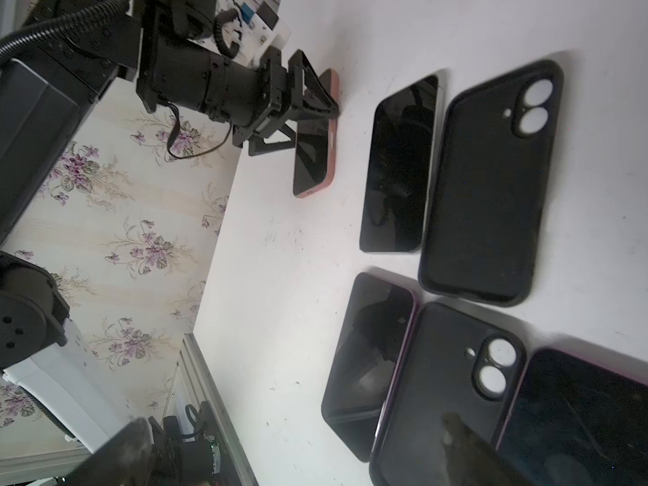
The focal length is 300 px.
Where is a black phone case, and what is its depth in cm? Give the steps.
Pixel: (478, 255)
Opposite edges: (471, 299), (508, 73)
Apparent size = sqrt((508 - 471)^2 + (299 - 73)^2) = 229 px
Actual size ≈ 15.4 cm
Distance from the camera = focal length * actual size / apparent size = 300 * 15.4 / 229 = 20.2 cm
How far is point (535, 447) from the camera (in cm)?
16.9
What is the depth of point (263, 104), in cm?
31.2
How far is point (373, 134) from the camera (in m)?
0.31
